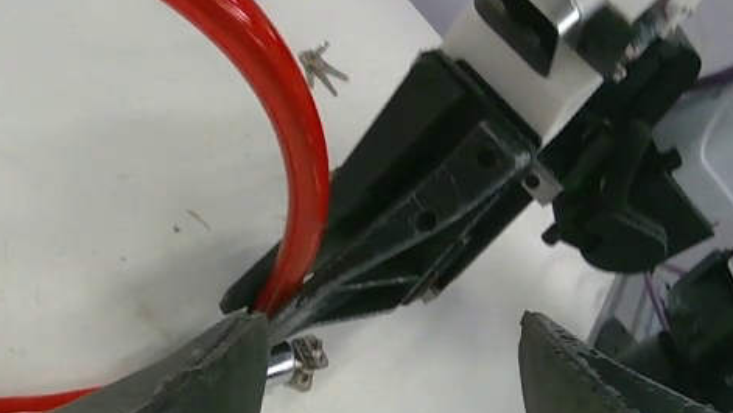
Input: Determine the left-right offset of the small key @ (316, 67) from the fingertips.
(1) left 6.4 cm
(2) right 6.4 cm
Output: (1)
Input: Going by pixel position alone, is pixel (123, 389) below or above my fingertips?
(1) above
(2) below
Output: (2)
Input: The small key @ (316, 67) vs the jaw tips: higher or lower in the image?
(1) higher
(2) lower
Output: (1)
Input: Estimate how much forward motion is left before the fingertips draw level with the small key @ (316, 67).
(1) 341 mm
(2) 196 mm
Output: (1)
